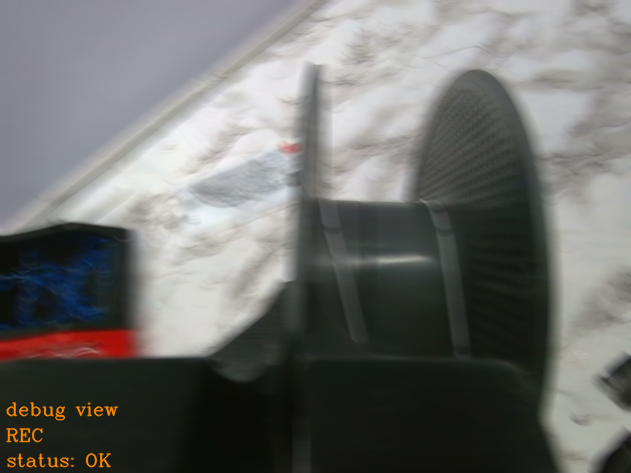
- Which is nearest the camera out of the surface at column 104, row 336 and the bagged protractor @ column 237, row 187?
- Between the bagged protractor @ column 237, row 187 and the surface at column 104, row 336, the nearer to the camera turns out to be the surface at column 104, row 336.
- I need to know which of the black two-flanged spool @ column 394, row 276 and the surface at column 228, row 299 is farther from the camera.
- Between the black two-flanged spool @ column 394, row 276 and the surface at column 228, row 299, the more distant from the lens is the surface at column 228, row 299.
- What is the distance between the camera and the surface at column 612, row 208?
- The surface at column 612, row 208 lies at roughly 40.6 centimetres from the camera.
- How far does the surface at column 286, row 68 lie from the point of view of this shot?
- The surface at column 286, row 68 sits 52.2 centimetres from the camera.
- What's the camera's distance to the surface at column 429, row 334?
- The estimated depth of the surface at column 429, row 334 from the camera is 15.7 centimetres.
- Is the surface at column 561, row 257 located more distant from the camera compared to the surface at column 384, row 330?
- yes
